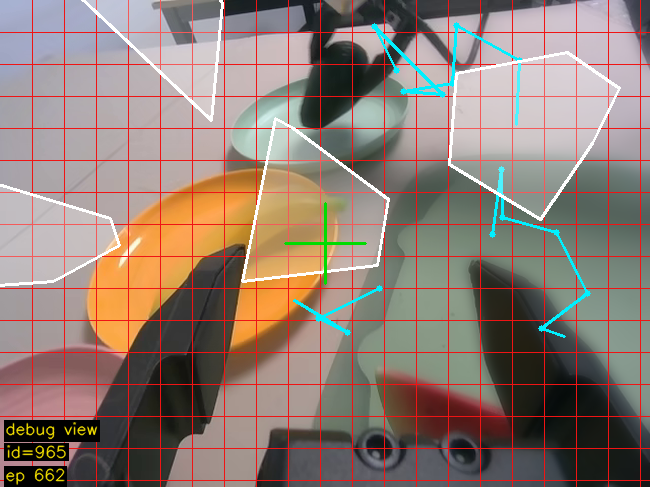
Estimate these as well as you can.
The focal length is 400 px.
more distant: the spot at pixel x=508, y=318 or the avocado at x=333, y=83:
The avocado at x=333, y=83.
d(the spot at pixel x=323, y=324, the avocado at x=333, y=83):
24.1 cm.
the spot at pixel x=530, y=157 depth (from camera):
32.5 cm.
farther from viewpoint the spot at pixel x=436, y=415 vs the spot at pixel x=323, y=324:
The spot at pixel x=323, y=324.
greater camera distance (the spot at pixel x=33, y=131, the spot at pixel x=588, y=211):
The spot at pixel x=33, y=131.
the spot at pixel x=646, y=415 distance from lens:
17.4 cm.
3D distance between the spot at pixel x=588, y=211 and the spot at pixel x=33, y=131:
76.3 cm.
